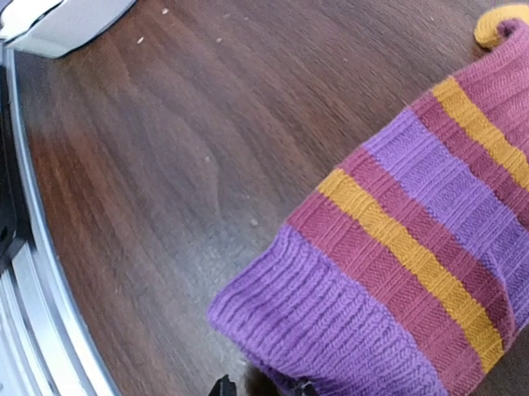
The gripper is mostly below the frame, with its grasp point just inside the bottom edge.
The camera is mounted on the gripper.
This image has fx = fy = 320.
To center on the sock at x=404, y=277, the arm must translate right.
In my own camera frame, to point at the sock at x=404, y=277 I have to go up.
